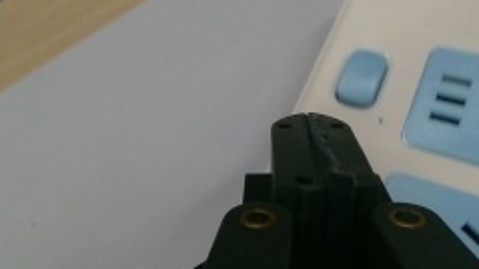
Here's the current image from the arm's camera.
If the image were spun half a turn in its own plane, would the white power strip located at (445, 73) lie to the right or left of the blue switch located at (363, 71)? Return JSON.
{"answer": "left"}

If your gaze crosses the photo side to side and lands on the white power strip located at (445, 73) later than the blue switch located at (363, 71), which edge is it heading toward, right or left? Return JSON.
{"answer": "right"}

